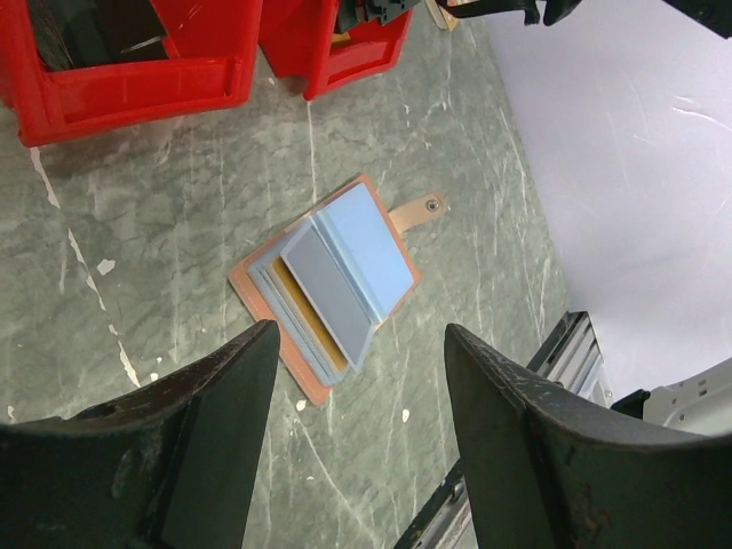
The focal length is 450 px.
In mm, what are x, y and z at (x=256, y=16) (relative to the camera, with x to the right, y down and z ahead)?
(-55, -133, 227)

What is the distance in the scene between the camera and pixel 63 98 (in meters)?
0.180

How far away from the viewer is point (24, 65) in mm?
162

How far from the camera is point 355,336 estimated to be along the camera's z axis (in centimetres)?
30.6

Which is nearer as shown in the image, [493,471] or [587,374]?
[493,471]

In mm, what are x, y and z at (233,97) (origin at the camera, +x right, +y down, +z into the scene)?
(-74, -101, 250)

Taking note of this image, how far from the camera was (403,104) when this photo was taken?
0.436m

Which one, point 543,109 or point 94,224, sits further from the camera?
point 543,109

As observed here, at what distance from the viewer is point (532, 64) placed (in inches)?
25.27

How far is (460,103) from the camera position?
1.727 ft

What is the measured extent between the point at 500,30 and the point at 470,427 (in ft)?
2.262

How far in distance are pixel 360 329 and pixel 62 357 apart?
17.7 centimetres

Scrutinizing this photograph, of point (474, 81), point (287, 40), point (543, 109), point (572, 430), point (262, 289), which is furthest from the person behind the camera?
point (543, 109)

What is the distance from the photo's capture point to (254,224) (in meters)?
0.287

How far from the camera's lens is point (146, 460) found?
65mm

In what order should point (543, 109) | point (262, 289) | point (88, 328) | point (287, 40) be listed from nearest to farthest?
point (88, 328) → point (262, 289) → point (287, 40) → point (543, 109)

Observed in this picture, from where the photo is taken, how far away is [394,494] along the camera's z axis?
0.338 metres

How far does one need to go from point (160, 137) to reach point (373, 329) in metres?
0.192

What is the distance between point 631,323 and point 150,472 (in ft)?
2.505

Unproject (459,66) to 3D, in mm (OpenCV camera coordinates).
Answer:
(114, -255, 540)

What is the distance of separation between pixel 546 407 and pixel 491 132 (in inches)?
21.74

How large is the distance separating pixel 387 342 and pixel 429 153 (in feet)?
0.681

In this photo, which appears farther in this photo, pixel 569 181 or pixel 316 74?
pixel 569 181
